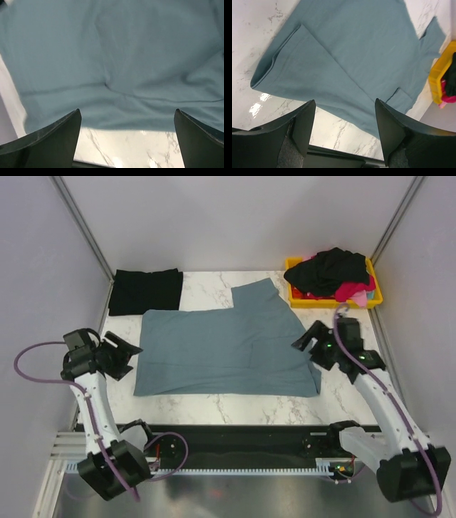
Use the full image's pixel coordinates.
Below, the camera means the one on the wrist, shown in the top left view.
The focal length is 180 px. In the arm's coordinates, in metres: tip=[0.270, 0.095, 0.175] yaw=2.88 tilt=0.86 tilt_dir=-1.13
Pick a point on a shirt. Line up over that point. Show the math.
Shirt: pixel (134, 49)
Spot straight below the gripper: (188, 83)
Gap right in the image ≈ -0.094 m
Gap up in the image ≈ 0.051 m
Image right, in the arm's axes = (cos(yaw), sin(yaw)) = (cos(2.88), sin(2.88)) = (-0.966, 0.259)
Image up, in the arm's axes = (-sin(yaw), cos(yaw)) = (-0.259, -0.966)
Move = gap right · image right + gap up · image up = -0.094 · (-0.966, 0.259) + 0.051 · (-0.259, -0.966) = (0.078, -0.074) m
Goal = tip + move = (0.270, 0.095) + (0.078, -0.074) = (0.348, 0.021) m
Distance to move = √(0.078² + (-0.074)²) = 0.108 m
Lined up already (within 0.02 m)? 0.108 ≥ 0.02, so no
